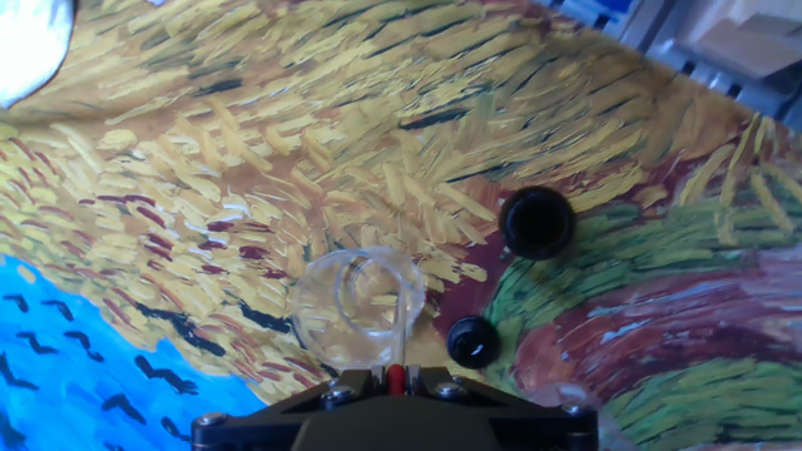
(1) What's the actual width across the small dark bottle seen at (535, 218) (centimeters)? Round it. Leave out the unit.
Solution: 5
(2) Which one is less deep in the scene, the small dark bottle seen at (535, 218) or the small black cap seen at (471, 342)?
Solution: small dark bottle
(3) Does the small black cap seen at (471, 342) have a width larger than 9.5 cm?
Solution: no
